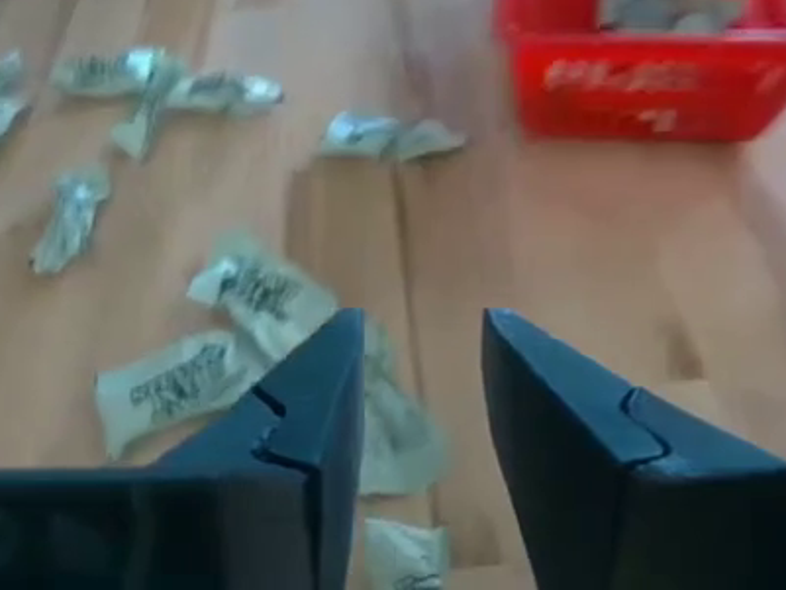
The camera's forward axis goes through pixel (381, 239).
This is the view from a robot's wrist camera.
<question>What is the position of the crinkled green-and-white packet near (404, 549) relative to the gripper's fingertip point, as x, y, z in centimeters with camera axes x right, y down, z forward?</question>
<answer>-0.3, 6.7, 6.4</answer>
